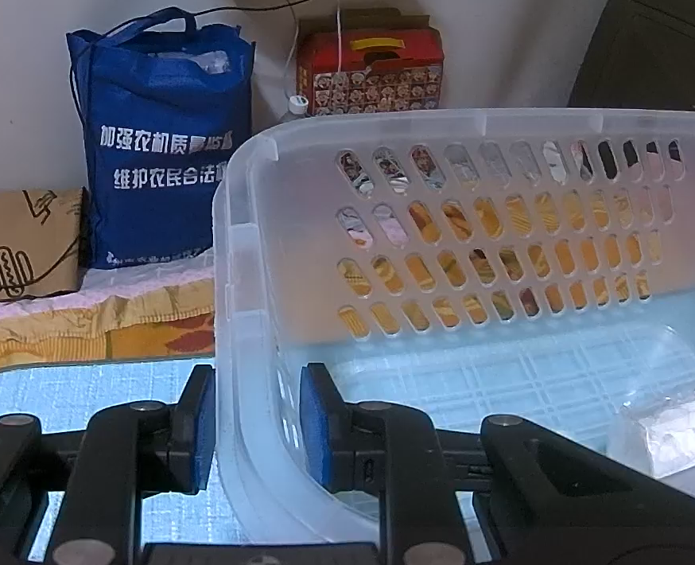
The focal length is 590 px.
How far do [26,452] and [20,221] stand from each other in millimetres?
881

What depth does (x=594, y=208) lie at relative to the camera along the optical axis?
0.916 feet

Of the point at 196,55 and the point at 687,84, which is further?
the point at 687,84

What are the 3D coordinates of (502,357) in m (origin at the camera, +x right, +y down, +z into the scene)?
(0.080, 0.039, 0.297)

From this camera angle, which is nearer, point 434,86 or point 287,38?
point 287,38

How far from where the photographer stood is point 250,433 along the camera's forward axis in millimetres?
127

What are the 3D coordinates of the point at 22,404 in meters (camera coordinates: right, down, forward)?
(-0.166, 0.067, 0.272)

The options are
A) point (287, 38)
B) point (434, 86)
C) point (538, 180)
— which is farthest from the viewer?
point (434, 86)

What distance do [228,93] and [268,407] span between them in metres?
0.71

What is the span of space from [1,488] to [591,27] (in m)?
1.40

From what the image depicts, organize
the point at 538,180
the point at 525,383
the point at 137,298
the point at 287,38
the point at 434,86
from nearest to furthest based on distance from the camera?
1. the point at 538,180
2. the point at 525,383
3. the point at 137,298
4. the point at 287,38
5. the point at 434,86

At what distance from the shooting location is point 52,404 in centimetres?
27.5

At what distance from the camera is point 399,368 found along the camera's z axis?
28.3 cm

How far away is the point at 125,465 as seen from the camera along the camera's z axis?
78 millimetres

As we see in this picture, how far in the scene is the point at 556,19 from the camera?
112.8 centimetres

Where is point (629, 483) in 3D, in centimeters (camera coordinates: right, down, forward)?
(4.3, 3.0, 7.8)

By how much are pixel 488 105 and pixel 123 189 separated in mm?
782

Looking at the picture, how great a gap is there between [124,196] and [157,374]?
56.9 centimetres

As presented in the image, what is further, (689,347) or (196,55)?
(196,55)

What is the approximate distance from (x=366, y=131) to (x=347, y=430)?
0.516ft

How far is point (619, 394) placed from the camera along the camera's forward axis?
0.28m

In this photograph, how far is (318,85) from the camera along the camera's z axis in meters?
0.94

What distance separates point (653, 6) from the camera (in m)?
1.02
